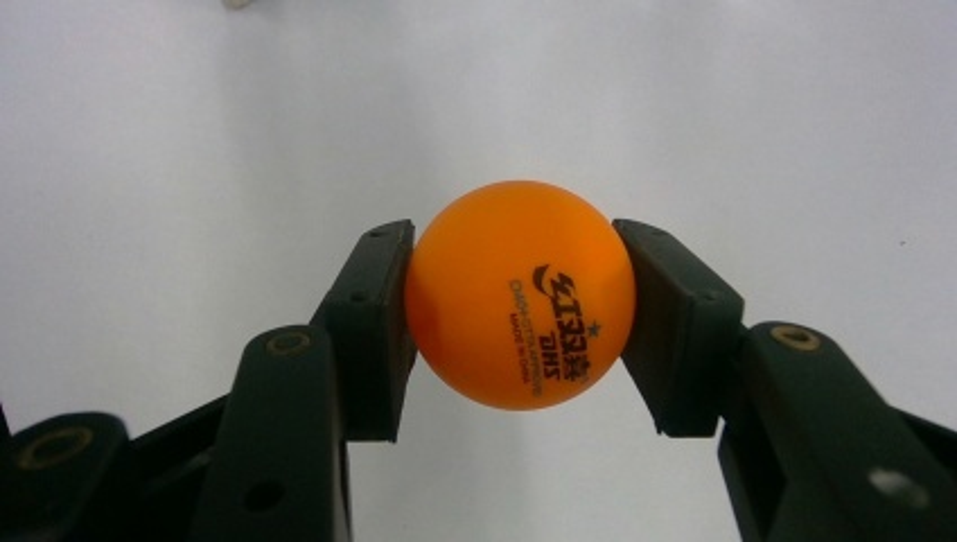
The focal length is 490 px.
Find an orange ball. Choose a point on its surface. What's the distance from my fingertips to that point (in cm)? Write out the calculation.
Where the fingertips would meet: pixel (516, 299), depth ~ 11.2 cm
Orange ball: pixel (520, 281), depth ~ 8.0 cm
Forward = object depth - fingertip depth = 8.0 - 11.2 = -3.2 cm
Right of the fingertips ~ -0.2 cm
Down from the fingertips ~ -0.5 cm
Straight-line distance = sqrt(forward**2 + right**2 + down**2) = sqrt((-3.2)**2 + (-0.2)**2 + (-0.5)**2) = 3.2 cm
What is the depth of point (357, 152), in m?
0.23
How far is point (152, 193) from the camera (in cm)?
23.2
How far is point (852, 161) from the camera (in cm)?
22.1
